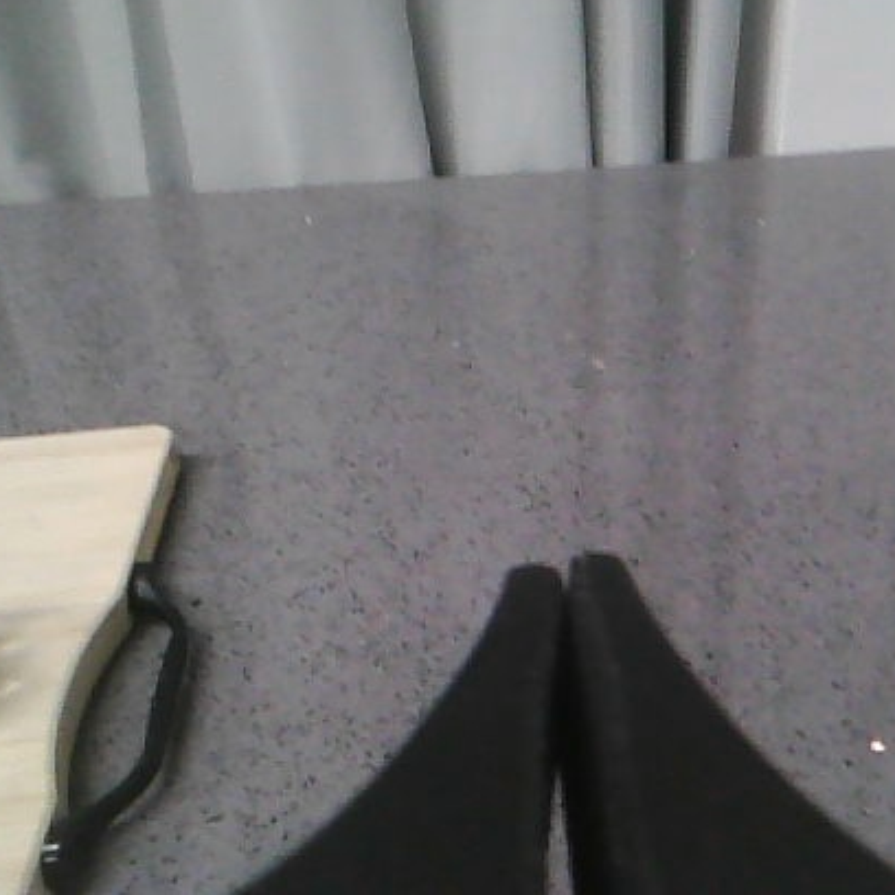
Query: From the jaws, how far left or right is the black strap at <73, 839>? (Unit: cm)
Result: Left 12.3 cm.
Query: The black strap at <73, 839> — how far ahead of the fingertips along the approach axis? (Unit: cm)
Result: About 11.0 cm.
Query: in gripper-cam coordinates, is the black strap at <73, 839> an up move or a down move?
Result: Down.
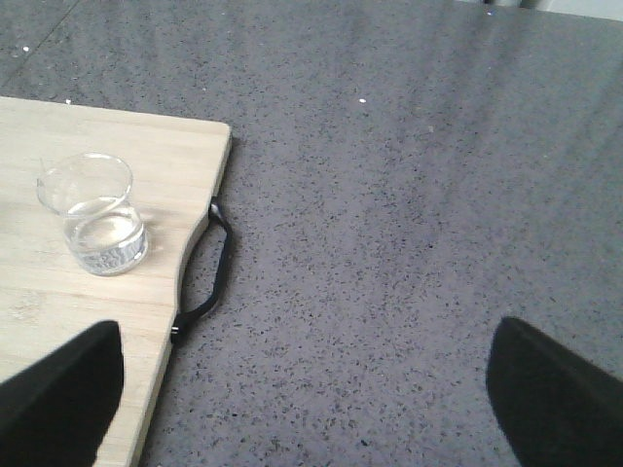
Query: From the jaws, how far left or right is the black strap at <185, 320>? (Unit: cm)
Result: Left 7.5 cm.
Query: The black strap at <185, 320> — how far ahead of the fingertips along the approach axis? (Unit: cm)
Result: About 14.7 cm.
